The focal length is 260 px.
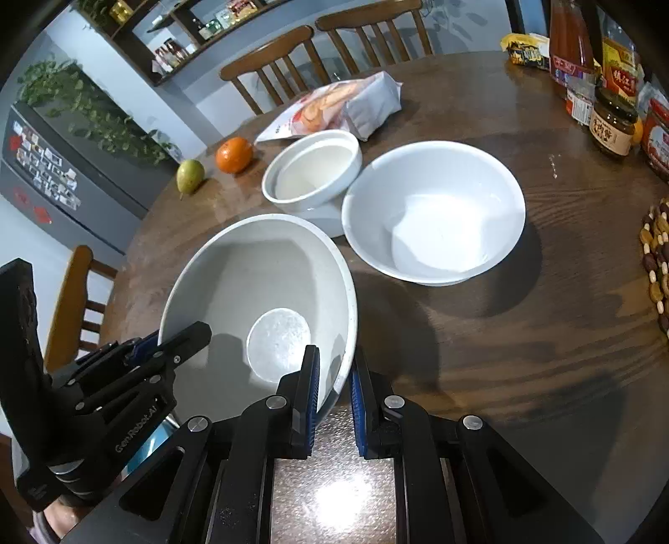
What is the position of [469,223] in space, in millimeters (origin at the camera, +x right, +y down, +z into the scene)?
(102, -47, 169)

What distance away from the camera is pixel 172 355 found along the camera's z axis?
0.131 metres

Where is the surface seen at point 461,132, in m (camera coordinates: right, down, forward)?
(0.140, -0.166, 0.217)

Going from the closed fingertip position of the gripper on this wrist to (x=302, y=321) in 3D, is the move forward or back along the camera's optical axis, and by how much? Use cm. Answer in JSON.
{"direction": "forward", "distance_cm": 4.3}

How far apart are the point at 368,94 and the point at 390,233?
6.73 inches

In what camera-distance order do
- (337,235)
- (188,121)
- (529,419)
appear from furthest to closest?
(188,121) > (337,235) > (529,419)

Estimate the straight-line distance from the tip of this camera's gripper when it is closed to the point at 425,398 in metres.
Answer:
0.065

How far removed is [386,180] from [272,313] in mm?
129

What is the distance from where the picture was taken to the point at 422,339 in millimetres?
157

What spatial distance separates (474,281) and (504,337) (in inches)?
1.73

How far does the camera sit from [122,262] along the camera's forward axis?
49.5 cm

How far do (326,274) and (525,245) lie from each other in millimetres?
147

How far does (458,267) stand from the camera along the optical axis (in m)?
0.163

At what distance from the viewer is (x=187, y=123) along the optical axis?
3.248 ft

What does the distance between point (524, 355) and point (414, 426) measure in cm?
11.1

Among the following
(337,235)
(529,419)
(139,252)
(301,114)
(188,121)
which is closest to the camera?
(529,419)

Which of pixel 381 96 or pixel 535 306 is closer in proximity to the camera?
pixel 535 306

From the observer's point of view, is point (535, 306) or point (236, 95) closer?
point (535, 306)

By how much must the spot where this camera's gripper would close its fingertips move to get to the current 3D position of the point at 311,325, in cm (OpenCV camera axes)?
(-1.5, -1.1, 3.9)

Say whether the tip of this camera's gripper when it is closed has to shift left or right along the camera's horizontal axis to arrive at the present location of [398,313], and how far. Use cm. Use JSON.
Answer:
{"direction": "right", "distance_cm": 4.4}

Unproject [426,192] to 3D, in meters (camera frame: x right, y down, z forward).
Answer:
(0.075, -0.075, 0.187)

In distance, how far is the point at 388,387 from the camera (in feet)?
0.289

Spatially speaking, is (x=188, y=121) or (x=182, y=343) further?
(x=188, y=121)

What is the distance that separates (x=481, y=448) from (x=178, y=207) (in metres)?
0.550

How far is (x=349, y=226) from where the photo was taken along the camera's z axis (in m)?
0.157

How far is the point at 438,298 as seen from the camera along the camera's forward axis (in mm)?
164

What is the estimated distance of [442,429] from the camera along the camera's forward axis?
0.068 metres
